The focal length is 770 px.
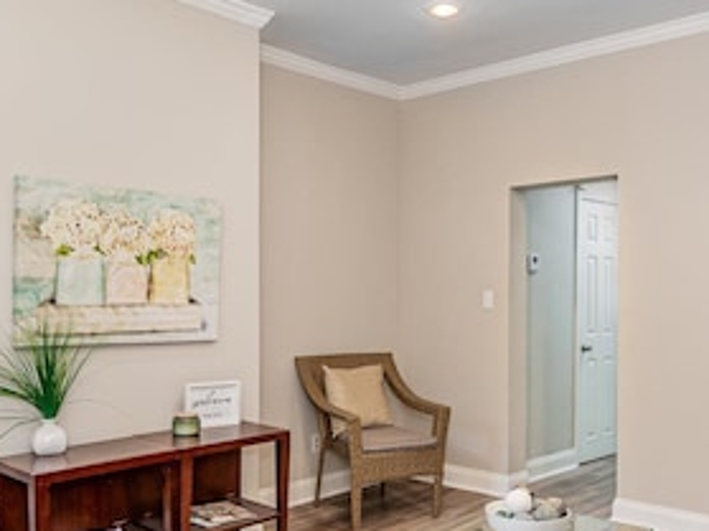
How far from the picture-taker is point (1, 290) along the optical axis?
3077 millimetres

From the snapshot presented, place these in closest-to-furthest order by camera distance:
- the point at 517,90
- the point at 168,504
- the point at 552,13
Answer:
the point at 168,504 < the point at 552,13 < the point at 517,90

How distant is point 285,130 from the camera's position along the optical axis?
4734mm

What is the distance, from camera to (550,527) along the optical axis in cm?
230

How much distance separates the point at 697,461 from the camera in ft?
13.1

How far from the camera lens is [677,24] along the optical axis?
4.11 meters

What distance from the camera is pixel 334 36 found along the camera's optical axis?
175 inches

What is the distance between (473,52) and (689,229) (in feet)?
5.42

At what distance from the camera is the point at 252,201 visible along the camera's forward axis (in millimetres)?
3990

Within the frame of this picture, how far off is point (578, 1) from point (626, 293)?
159 cm

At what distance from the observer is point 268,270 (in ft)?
15.1

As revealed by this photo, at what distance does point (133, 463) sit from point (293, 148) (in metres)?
2.38

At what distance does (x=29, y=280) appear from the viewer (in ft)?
10.3

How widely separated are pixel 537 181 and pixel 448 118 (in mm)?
840

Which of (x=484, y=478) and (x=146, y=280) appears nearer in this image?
(x=146, y=280)

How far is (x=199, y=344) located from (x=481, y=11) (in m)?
2.21

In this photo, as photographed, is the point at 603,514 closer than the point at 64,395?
No

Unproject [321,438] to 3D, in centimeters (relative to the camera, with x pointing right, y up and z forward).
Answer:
(-20, -107, 471)

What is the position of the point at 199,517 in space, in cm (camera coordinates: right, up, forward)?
(-67, -110, 332)

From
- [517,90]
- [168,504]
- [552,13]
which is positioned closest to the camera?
[168,504]

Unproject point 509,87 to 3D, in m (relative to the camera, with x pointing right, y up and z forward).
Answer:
(0.98, 1.12, 4.89)

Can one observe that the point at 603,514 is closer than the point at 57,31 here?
No

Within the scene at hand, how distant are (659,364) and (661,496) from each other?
0.72m
